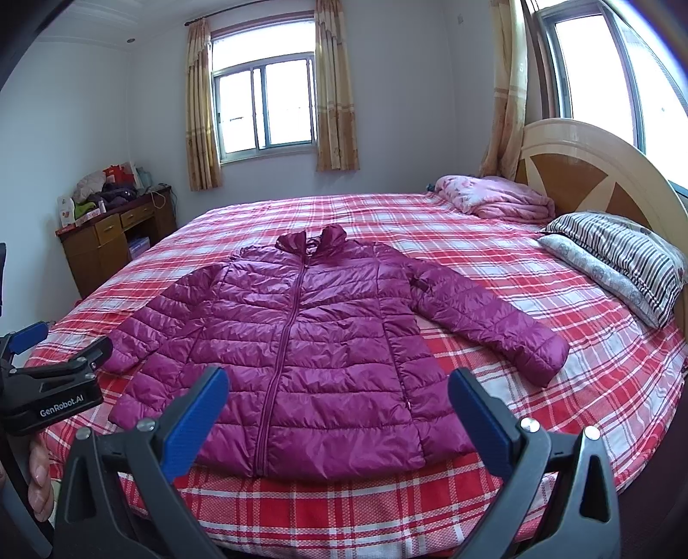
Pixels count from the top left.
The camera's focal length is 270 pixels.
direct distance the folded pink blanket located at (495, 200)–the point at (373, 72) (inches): 68.2
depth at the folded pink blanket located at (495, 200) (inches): 36.9
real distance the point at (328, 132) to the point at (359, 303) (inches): 79.5
